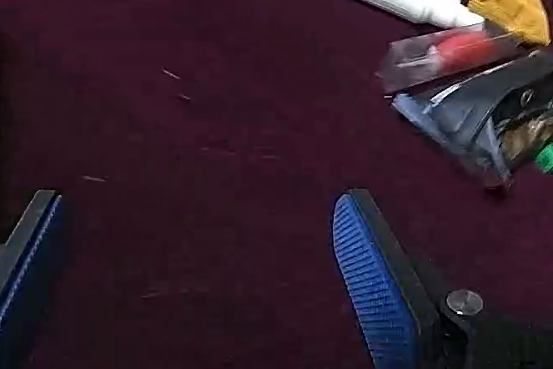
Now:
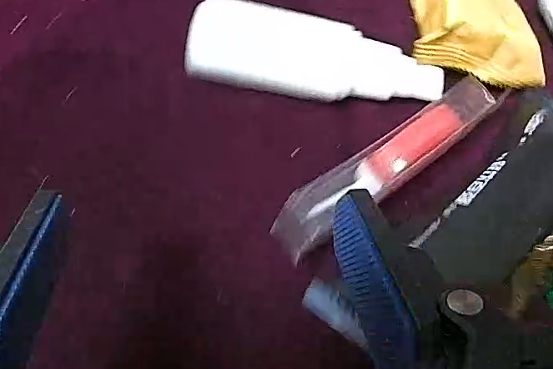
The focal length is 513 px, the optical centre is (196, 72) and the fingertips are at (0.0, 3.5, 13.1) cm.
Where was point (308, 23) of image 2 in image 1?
out of view
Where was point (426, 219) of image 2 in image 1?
[459, 78]
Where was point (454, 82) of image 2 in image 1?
[491, 27]
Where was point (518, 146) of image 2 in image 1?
[520, 59]
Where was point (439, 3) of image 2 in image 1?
out of view
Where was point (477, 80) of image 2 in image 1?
[505, 31]
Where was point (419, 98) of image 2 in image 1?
[467, 27]
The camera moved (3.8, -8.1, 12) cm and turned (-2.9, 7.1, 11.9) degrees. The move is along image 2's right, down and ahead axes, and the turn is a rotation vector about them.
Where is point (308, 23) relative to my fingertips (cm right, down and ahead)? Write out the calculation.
In image 1: out of view, so can't triangulate
Depth ≈ 18.3 cm
Right of the camera = (x - centre x) · depth / focal length = (308 - 196) · 18.3 / 513 = 4.0 cm
Down from the camera = (y - centre y) · depth / focal length = (23 - 72) · 18.3 / 513 = -1.7 cm
From the fingertips = (right, down, depth) - fingertips = (4.0, -1.7, 18.3) - (0.0, 3.5, 13.1) = (4.0, -5.2, 5.2) cm
Would the fingertips close on that exact spot? no
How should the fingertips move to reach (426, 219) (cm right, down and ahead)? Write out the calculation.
In image 1: (459, 78)
Lens distortion: too large to triangulate
Depth ≈ 14.0 cm
Right of the camera ≈ 7.0 cm
Down from the camera ≈ 4.5 cm
From the fingertips = (right, down, depth) - fingertips = (7.0, 4.5, 14.0) - (0.0, 3.5, 13.1) = (7.0, 1.0, 0.9) cm
Would the fingertips close on that exact spot? no
